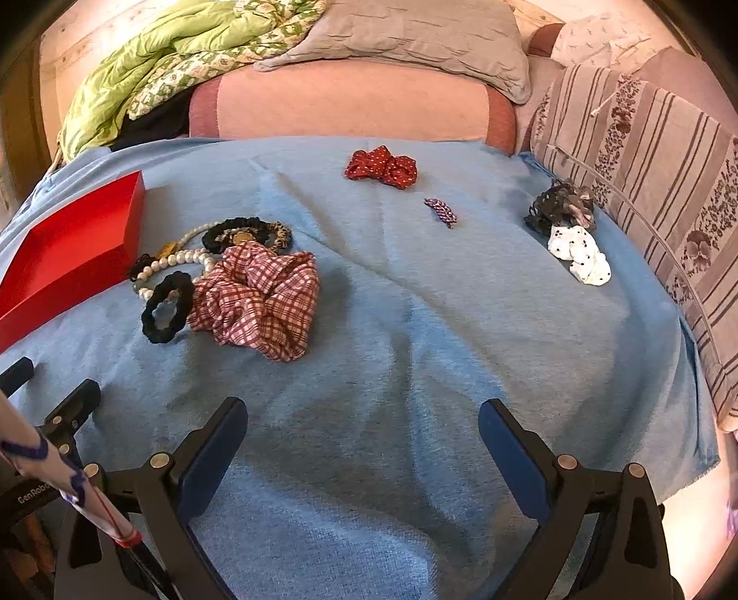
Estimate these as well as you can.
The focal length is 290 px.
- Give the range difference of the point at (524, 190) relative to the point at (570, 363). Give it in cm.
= 23.4
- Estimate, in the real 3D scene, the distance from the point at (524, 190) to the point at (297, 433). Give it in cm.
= 48.0
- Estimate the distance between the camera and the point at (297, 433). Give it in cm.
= 12.8
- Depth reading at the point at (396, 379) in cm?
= 15.4
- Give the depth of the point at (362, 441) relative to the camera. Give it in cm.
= 12.9
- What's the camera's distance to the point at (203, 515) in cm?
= 8.8
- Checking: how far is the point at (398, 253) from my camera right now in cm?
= 24.5
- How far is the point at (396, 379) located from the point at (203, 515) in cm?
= 12.7
